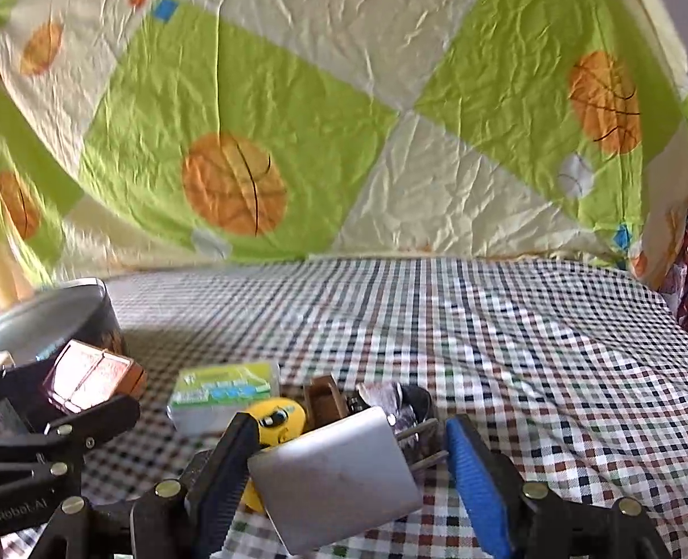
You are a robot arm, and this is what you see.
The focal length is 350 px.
From this vantage point, how far off is pixel (474,167)? Answer in cm. Reply in plain English.
Answer:
Estimated at 42.6 cm.
how far pixel (571,399) from pixel (139,71)
Answer in cm. Reply in plain English.
Answer:
Looks like 64.9 cm.
Check whether the distance from the camera to pixel (160,84) is below 20 cm. (yes/no)
Answer:
no
Give me the depth of pixel (139,71). Answer in cm. Reply in plain English.
Answer:
Maybe 39.1 cm.
Please report the distance between the lens and pixel (620,302). Answer in cm. Reply in plain English.
Answer:
Its depth is about 33.5 cm.
Please estimate how far pixel (474,167) lies from pixel (160,84). Answer in cm. Reply in plain English.
Answer:
About 45.4 cm apart.
what is distance of pixel (415,177) to the camera
Answer in cm. Reply in plain English.
Answer:
Depth: 44.1 cm.
Please tell me the depth of pixel (571,399) as seen from the camera. Answer in cm. Reply in plain English.
Answer:
Maybe 20.9 cm.
